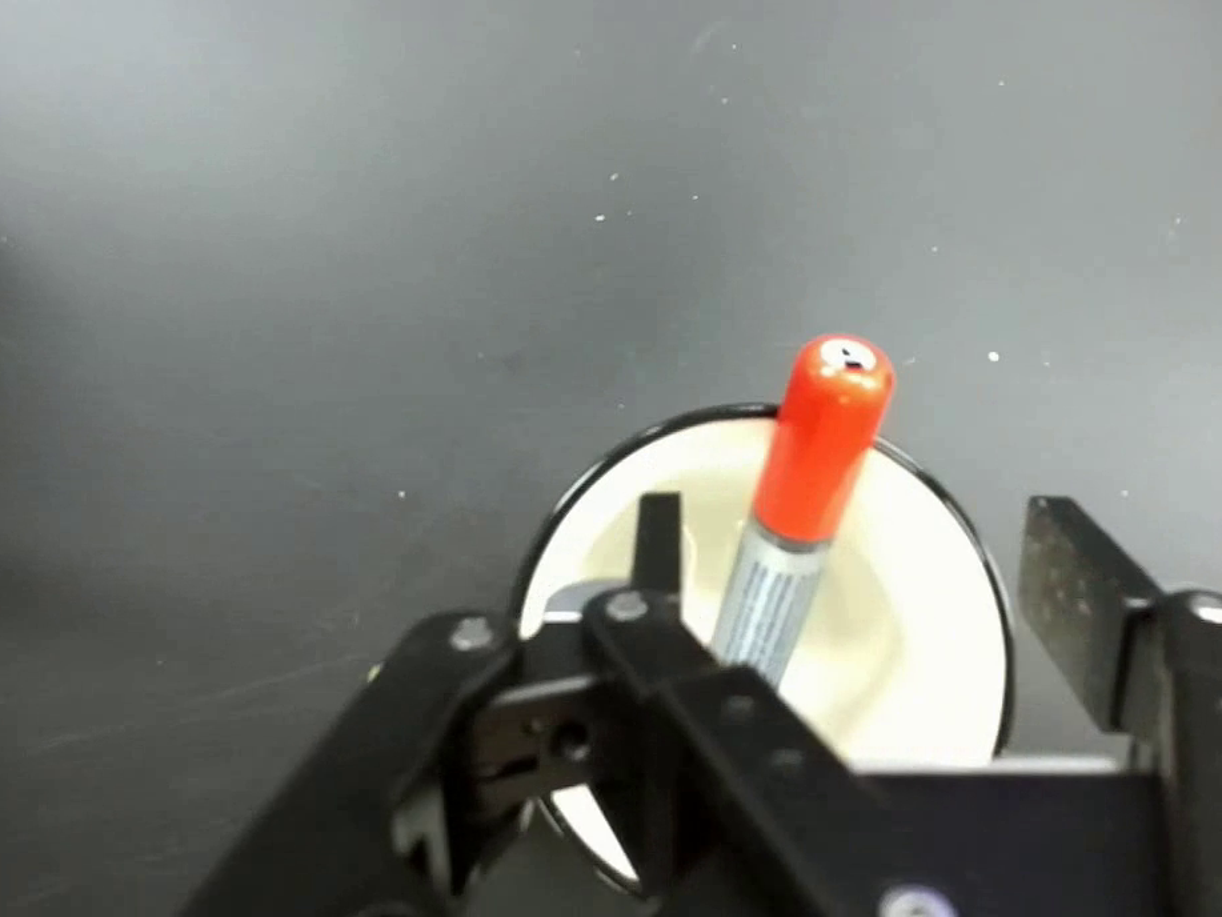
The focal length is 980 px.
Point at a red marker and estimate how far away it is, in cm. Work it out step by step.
Location: (806, 505)
Endpoints: (754, 491), (840, 521)
Size in pixels = √((840 - 754)² + (521 - 491)²) = 91 px
Actual size ≈ 1.7 cm
Depth = focal length · actual size / size in pixels = 980 · 1.7 / 91 = 18.3 cm
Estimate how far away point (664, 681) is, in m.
0.10
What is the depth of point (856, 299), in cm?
28.4
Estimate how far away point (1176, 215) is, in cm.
29.9
